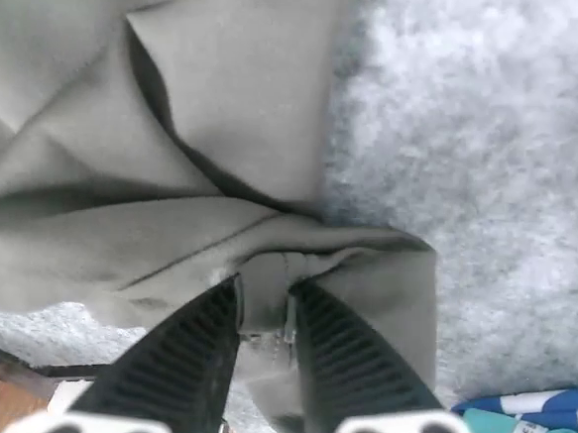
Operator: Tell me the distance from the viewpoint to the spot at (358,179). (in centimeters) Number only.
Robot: 12.9
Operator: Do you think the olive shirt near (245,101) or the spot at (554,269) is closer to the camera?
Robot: olive shirt near (245,101)
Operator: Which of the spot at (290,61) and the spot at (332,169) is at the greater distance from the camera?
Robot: spot at (332,169)
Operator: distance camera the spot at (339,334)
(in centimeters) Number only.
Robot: 10.4
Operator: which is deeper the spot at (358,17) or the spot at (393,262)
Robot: spot at (393,262)
